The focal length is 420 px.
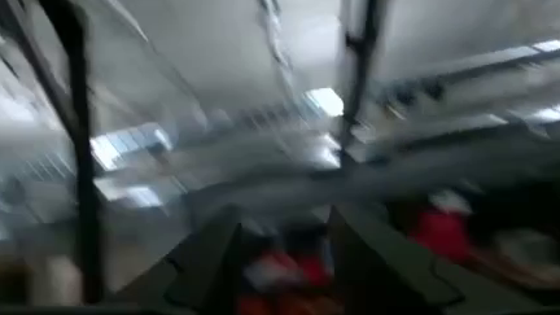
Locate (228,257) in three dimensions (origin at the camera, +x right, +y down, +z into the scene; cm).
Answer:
(-1.0, 1.8, 7.7)

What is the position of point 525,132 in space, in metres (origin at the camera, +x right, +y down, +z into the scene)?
(2.131, -0.218, 3.832)

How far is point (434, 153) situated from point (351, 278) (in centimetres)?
392.9

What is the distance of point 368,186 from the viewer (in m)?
3.737

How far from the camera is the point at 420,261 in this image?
0.241 feet

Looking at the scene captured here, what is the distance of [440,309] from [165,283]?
39 mm

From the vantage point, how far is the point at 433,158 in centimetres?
377.8

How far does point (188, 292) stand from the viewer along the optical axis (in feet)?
0.198

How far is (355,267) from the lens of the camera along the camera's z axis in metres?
0.087

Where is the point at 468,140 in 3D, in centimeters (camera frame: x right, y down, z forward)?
(163.9, -15.0, 381.3)

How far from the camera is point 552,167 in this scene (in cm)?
374.6

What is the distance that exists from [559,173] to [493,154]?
53.6 cm

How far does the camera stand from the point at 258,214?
3691 mm

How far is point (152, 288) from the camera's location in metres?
0.061

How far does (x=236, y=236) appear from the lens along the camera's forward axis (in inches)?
3.41
